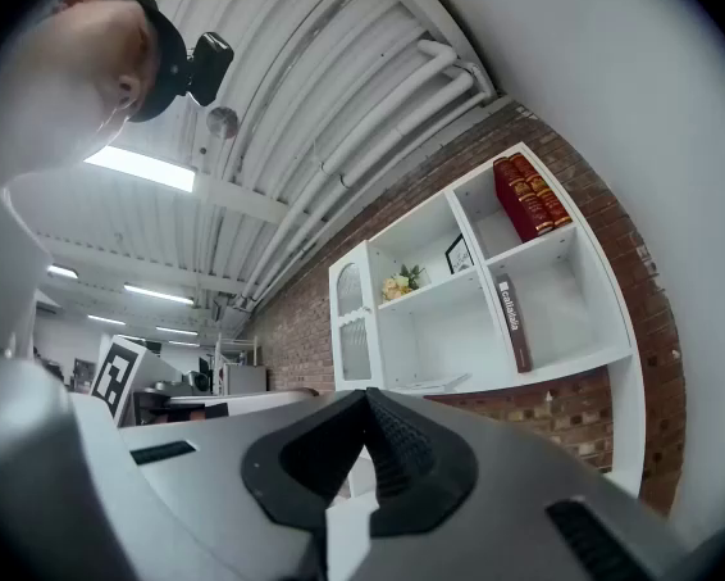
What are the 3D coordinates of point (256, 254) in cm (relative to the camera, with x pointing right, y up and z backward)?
(-147.4, 50.6, -251.0)

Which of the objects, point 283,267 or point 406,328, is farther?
point 283,267

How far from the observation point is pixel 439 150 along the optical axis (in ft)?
3.382

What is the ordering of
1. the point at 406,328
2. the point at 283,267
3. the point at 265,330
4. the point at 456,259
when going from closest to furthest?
the point at 456,259, the point at 406,328, the point at 283,267, the point at 265,330

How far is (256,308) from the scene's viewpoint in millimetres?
3562

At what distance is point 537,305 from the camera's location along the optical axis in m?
0.514

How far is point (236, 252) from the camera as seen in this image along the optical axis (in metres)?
2.398

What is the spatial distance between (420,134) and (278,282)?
241.1 cm

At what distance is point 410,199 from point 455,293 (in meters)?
0.770

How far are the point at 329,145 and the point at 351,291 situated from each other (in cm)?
123.0

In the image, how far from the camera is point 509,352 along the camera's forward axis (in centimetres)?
38.7

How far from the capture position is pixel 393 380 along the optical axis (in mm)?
663

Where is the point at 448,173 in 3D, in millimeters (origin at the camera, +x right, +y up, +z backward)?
(487, 671, -955)

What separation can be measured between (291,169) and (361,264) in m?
1.260

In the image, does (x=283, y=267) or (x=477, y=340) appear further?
(x=283, y=267)

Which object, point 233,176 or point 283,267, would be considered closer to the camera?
point 233,176

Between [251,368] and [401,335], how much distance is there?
2.447 meters

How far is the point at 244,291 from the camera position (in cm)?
262.2

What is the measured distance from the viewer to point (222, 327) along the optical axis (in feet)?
13.675

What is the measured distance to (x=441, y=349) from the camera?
737 millimetres

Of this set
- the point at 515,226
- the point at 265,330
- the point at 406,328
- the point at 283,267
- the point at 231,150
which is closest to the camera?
the point at 515,226

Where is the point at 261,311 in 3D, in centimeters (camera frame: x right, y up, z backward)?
(-183.6, -36.4, -330.9)

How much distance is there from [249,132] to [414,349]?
180.7 centimetres
